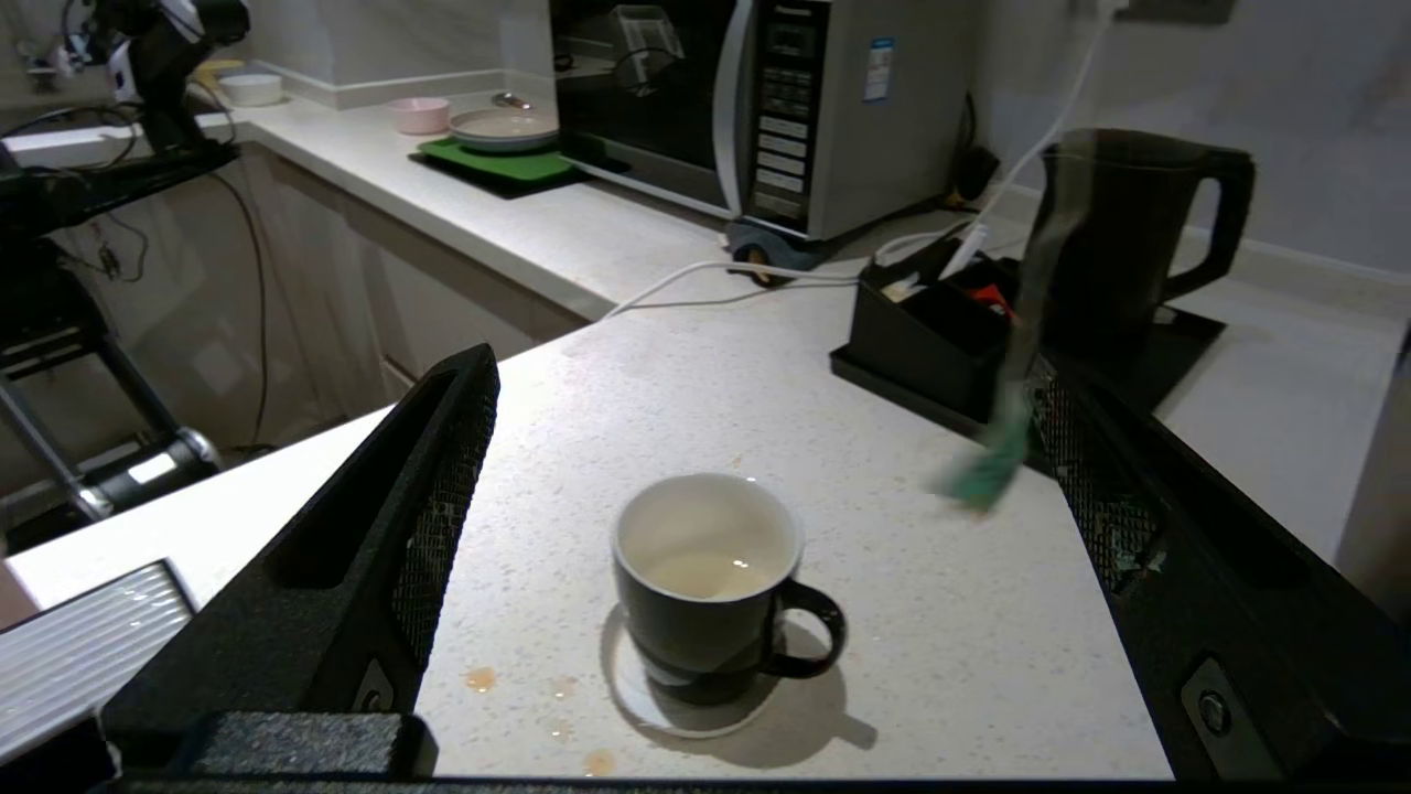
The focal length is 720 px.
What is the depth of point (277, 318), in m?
1.465
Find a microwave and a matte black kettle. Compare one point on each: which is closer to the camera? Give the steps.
Microwave: pixel (762, 108), depth ≈ 75.2 cm
Matte black kettle: pixel (1115, 282), depth ≈ 61.4 cm
Compare the depths: 61.4 < 75.2
Answer: matte black kettle
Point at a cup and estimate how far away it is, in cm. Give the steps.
Location: (708, 538)
Edge pixels: (693, 475), (752, 682)
Apparent size = √((752 - 693)² + (682 - 475)²) = 215 px
Physical size ≈ 10.9 cm
Depth = focal length · physical size / apparent size = 720 · 10.9 / 215 = 36.5 cm
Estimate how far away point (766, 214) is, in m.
0.805
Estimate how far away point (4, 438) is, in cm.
117.9
